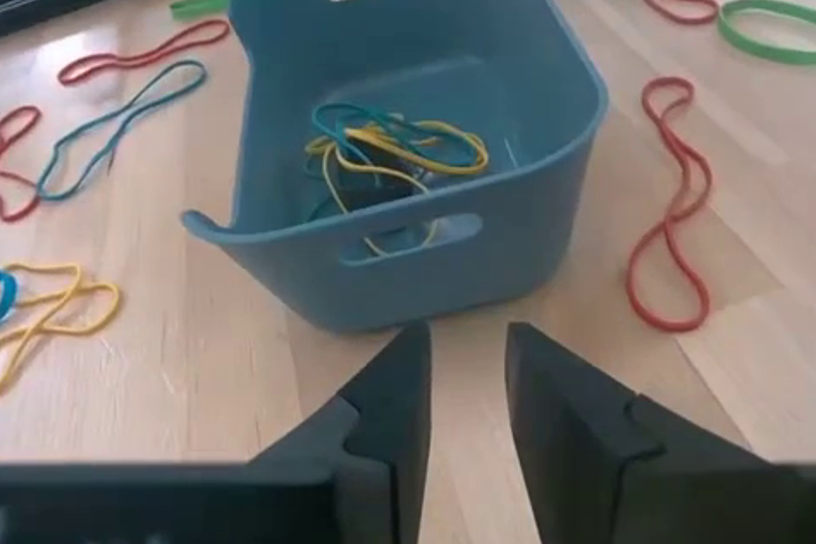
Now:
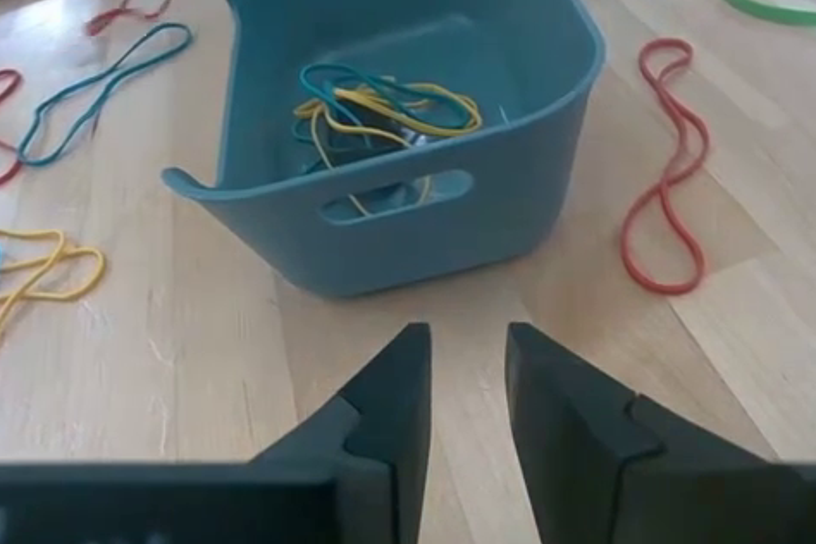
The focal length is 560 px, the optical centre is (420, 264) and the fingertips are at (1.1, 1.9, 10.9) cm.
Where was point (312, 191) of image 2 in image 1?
[327, 235]
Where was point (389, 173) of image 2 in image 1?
[402, 216]
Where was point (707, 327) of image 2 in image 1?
[713, 364]
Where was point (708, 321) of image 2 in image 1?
[714, 358]
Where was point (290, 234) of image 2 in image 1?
[304, 275]
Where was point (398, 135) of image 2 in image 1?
[407, 173]
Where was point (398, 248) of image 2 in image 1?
[409, 287]
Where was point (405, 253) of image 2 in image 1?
[416, 291]
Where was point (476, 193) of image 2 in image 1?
[485, 234]
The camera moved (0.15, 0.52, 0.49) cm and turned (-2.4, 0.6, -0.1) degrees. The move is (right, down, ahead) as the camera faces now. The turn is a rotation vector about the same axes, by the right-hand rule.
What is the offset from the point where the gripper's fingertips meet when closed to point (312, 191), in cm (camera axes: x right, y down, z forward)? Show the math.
Match in image 1: (327, 235)
Lens distortion: small
With the camera's turn undone = (327, 235) rotated by (2.4, -0.6, 0.1) degrees = (321, 211)
Parallax in y = 211 - 191 = 20 px
Pixels from centre = 211 - 264 = -53 px
Depth = (focal length * move down - pixels from centre * move ahead) / parallax = (560 * 0.52 - (-53) * 0.49) / 20 = (291.2 - (-25.97)) / 20 = 317.17 / 20 = 15.9 cm
Right of the camera = (x - centre x) * depth / focal length = (312 - 420) * 15.9 / 560 = -3.1 cm
Down from the camera = (y - centre y) * depth / focal length = (191 - 264) * 15.9 / 560 = -2.1 cm
From the fingertips = (right, down, depth) - fingertips = (-3.1, -2.1, 15.9) - (1.1, 1.9, 10.9) = (-4.2, -4.0, 5.0) cm
Between the fingers? no
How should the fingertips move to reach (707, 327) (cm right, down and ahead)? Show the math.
Match in image 1: (713, 364)
Lens distortion: small
With the camera's turn undone = (713, 364) rotated by (2.4, -0.6, 0.1) degrees = (704, 340)
Parallax in y = 340 - 327 = 13 px
Pixels from centre = 340 - 264 = 76 px
Depth = (focal length * move down - pixels from centre * move ahead) / parallax = (560 * 0.52 - 76 * 0.49) / 13 = (291.2 - 37.24) / 13 = 253.96 / 13 = 19.5 cm
Right of the camera = (x - centre x) * depth / focal length = (707 - 420) * 19.5 / 560 = 10.0 cm
Down from the camera = (y - centre y) * depth / focal length = (327 - 264) * 19.5 / 560 = 2.2 cm
From the fingertips = (right, down, depth) - fingertips = (10.0, 2.2, 19.5) - (1.1, 1.9, 10.9) = (8.9, 0.3, 8.6) cm
Between the fingers? no
